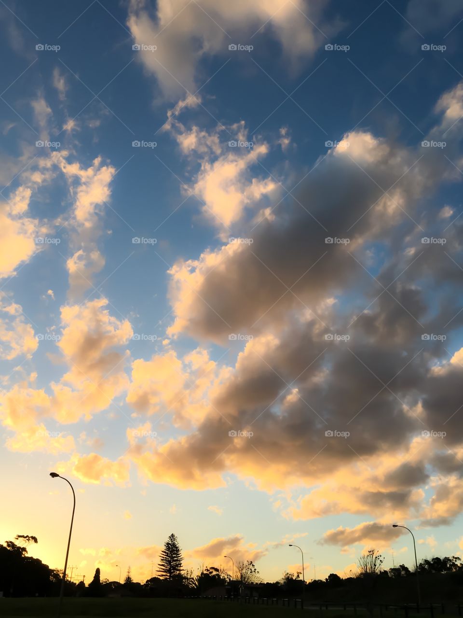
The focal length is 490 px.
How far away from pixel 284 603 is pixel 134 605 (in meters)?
20.4

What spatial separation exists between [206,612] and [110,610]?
11.1 metres

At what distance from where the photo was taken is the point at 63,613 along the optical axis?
49.8m

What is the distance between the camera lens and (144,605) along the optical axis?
56.9 metres

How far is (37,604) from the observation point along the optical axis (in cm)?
5469

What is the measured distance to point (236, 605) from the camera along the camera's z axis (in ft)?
187

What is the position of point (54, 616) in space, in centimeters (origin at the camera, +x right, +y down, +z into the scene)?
(-1741, 3016, 4788)

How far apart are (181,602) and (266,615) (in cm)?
1914

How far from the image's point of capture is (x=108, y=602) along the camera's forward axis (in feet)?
189

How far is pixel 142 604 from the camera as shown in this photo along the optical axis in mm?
58125

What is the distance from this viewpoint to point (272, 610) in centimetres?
5038

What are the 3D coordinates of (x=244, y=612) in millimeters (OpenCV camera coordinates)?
(1357, 31022, 49875)

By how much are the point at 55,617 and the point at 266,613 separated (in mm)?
20439

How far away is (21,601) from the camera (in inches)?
2259

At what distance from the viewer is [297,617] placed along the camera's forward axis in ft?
150

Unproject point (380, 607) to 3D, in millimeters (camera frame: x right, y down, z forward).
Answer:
(13147, 26359, 43062)
